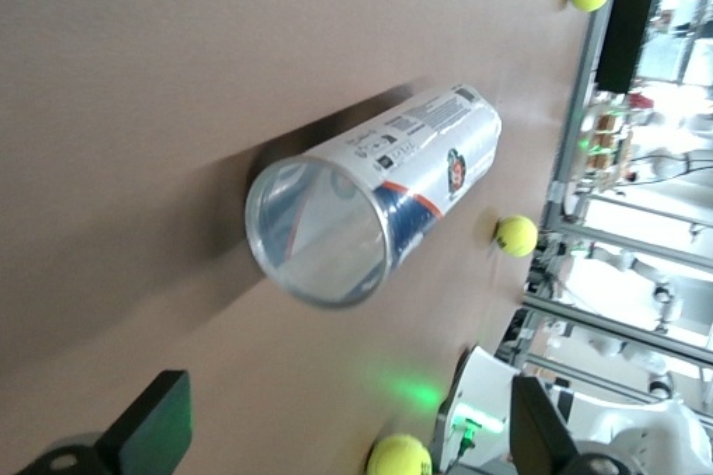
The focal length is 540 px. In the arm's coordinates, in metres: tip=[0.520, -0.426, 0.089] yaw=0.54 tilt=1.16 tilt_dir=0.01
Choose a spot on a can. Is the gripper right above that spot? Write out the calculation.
Can: pixel (304, 198)
Where the gripper would land: (120, 308)
Error right in the picture ≈ 0.090 m
Error up in the picture ≈ 0.003 m
Picture right, in the arm's axes = (cos(yaw), sin(yaw)) = (cos(0.54), sin(0.54)) = (0.858, 0.514)
Picture up, in the arm's axes = (-sin(yaw), cos(yaw)) = (-0.514, 0.858)
Move = error right * picture right + error up * picture up = 0.090 * (0.858, 0.514) + 0.003 * (-0.514, 0.858) = (0.076, 0.049) m
New position = tip + move = (0.520, -0.426) + (0.076, 0.049) = (0.596, -0.377) m
Length of the move = sqrt(0.076^2 + 0.049^2) = 0.090 m
Lined up (within 0.02 m)? 0.090 >= 0.02, so no
